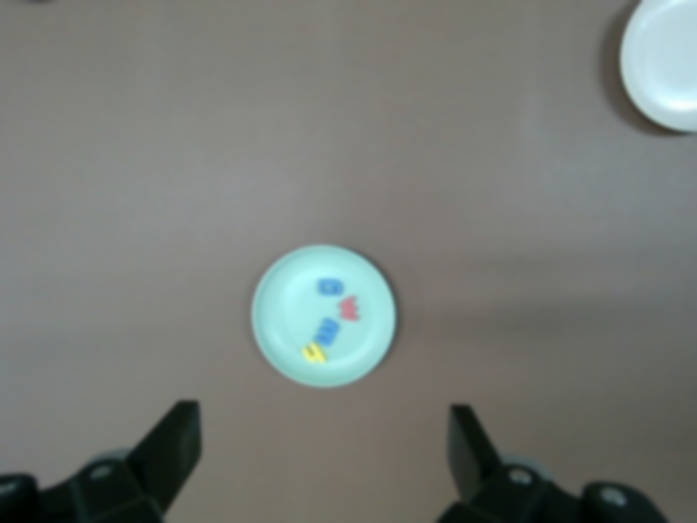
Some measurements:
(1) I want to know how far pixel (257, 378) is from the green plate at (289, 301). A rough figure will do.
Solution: 0.13 meters.
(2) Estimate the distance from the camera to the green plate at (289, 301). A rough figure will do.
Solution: 0.61 meters.
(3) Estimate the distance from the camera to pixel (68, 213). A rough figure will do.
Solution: 0.61 meters.
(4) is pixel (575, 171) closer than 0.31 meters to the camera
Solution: No.
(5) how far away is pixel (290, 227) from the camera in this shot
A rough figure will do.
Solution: 0.60 meters.
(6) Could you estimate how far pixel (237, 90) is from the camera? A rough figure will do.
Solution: 0.58 meters.
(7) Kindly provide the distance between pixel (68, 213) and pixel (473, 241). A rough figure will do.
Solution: 0.59 meters.
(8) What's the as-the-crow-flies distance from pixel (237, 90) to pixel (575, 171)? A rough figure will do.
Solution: 0.48 meters.
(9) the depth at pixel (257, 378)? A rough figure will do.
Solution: 0.63 meters.
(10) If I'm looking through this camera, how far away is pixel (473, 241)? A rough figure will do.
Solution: 0.59 meters.
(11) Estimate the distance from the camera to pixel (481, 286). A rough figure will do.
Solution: 0.60 meters.
